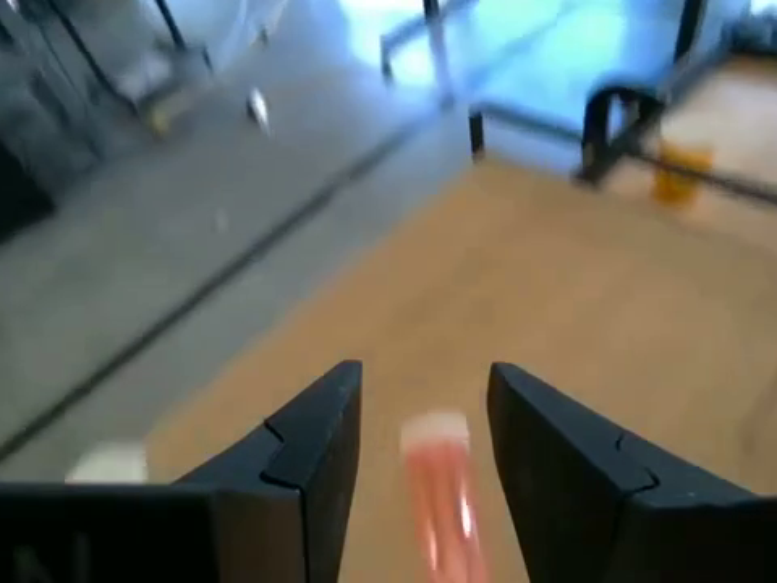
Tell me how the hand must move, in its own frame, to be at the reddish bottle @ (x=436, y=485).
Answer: 0.5in to the right, 3.4in down, 3.0in forward.
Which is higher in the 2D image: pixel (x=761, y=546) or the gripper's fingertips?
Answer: The gripper's fingertips.
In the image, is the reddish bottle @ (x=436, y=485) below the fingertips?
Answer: Yes.
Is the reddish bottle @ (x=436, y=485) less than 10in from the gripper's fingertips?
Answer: Yes.
